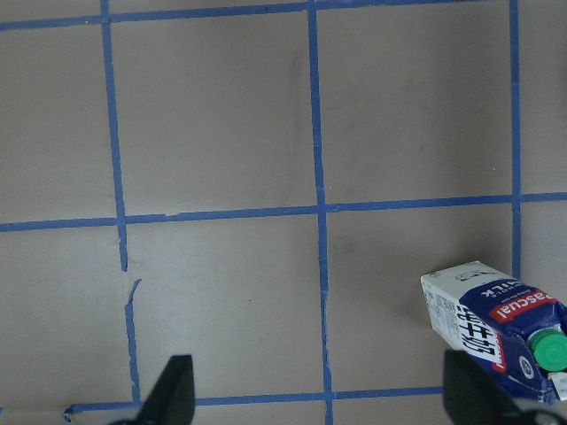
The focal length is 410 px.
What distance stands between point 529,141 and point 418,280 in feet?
0.699

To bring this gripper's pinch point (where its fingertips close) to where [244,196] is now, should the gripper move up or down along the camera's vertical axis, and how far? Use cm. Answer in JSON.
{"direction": "up", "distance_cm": 7.8}

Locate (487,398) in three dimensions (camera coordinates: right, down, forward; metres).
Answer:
(0.056, 0.052, 0.114)

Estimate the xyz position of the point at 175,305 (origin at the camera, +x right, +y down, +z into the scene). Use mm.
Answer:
(-137, 117, 514)

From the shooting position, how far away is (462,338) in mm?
412

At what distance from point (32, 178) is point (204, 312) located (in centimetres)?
26.5

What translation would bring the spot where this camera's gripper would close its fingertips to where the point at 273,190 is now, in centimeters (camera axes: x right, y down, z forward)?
(-2.6, -8.4, 34.0)

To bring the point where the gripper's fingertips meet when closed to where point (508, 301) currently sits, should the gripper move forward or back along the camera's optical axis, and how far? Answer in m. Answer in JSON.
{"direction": "forward", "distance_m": 0.193}

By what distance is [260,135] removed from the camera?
49.3 cm

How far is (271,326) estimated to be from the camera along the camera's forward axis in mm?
516

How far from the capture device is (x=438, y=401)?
524 mm

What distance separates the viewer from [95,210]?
50.3cm

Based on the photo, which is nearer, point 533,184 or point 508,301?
point 508,301

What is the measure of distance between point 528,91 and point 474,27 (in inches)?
3.94

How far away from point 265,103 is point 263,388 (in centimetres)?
35.5

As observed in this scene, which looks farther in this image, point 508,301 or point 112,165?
point 112,165

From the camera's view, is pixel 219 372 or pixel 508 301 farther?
pixel 219 372

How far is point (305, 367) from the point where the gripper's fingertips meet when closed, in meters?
0.386

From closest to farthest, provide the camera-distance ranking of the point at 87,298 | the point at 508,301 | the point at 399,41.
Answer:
the point at 508,301 → the point at 399,41 → the point at 87,298

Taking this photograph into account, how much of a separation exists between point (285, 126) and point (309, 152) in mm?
43

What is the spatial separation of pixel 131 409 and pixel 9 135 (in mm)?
373

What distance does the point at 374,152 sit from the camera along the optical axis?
495mm

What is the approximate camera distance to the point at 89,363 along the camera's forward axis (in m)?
0.522

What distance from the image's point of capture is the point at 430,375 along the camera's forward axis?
0.521 metres

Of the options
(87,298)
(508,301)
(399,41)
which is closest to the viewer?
(508,301)

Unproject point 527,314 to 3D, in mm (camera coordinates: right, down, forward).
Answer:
(198, 84, 336)

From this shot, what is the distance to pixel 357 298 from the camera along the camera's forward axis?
1.681 feet
